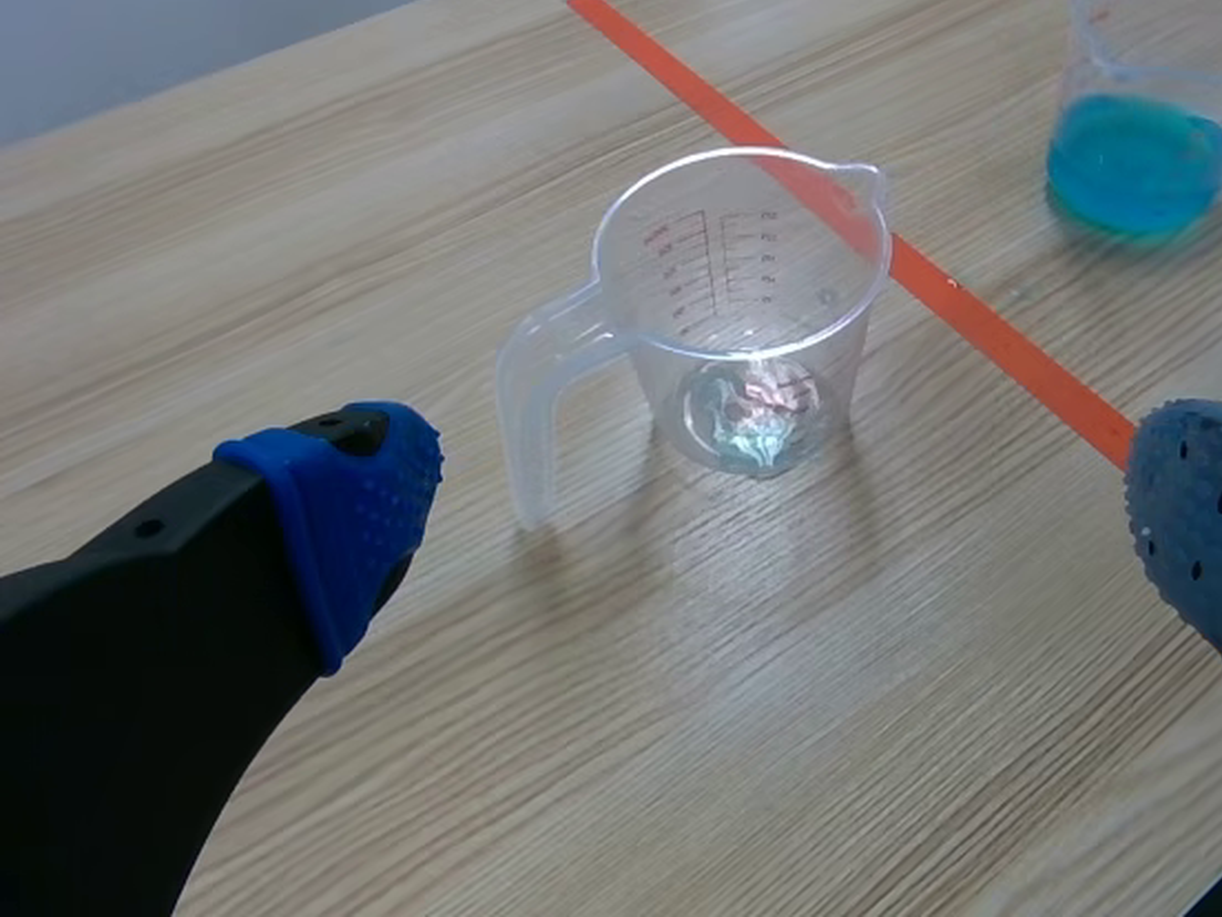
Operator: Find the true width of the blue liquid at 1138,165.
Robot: 7.2 centimeters, roughly.
